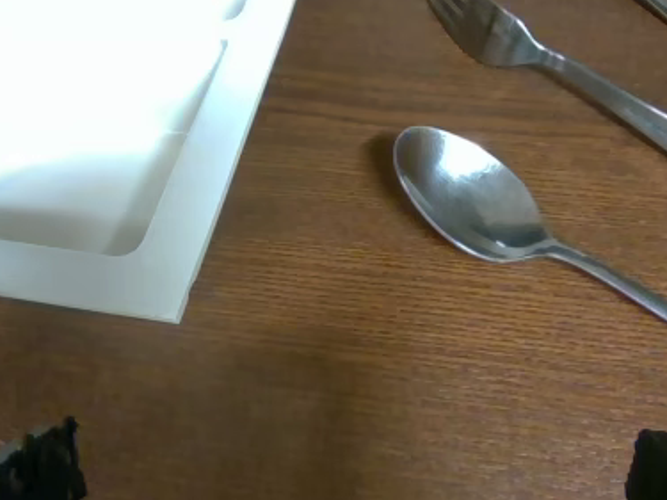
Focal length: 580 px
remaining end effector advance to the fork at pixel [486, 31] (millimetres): 215
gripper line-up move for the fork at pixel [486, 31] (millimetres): right 63 and up 50
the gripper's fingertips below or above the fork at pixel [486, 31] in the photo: below
